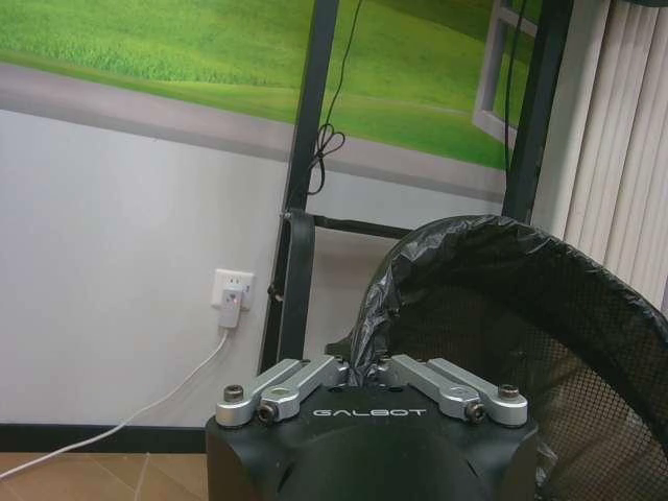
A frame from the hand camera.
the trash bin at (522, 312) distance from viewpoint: 297 millimeters
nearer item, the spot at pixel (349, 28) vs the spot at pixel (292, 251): The spot at pixel (292, 251)
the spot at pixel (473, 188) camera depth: 1048 millimeters
